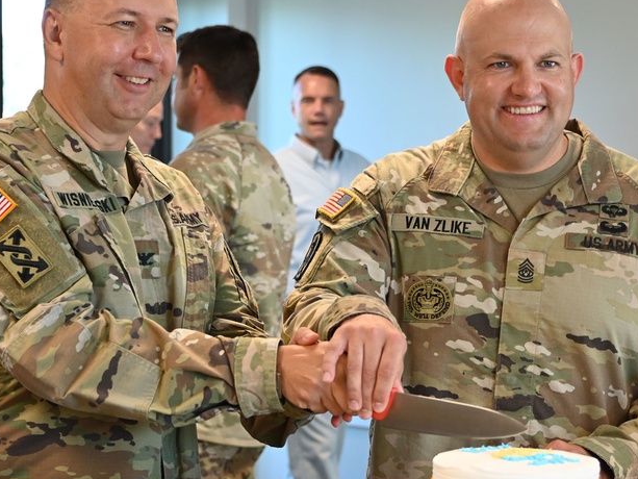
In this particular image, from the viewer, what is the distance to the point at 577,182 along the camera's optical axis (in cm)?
252

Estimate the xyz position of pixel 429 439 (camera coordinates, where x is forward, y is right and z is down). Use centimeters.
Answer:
(243, 21, 38)

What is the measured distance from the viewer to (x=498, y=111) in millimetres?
2479

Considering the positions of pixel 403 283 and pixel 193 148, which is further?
pixel 193 148

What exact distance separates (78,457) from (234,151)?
6.94 ft

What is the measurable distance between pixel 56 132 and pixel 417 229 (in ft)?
2.34

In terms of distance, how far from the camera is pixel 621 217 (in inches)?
97.3

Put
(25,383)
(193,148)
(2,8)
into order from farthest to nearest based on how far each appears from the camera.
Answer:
(2,8)
(193,148)
(25,383)

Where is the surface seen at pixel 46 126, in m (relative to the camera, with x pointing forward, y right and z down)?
(2.34, -0.49, -0.20)

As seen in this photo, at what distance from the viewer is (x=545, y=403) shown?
241 cm

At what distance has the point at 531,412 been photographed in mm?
2407

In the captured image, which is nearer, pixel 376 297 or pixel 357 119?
pixel 376 297

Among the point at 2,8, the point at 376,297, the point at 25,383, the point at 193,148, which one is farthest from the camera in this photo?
the point at 2,8

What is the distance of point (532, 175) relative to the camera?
2533mm

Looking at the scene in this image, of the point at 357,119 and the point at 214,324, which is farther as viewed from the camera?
the point at 357,119

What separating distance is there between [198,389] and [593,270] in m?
0.82

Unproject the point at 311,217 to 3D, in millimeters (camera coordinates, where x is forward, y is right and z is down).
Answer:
(6098, -34, -106)

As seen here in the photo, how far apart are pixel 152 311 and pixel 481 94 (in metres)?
0.76

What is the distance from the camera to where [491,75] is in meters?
2.49

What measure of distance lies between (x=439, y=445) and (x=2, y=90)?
4.71 meters

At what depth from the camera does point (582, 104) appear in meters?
5.91

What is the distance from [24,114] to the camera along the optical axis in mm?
2391

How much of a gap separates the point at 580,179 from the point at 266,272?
6.16 feet
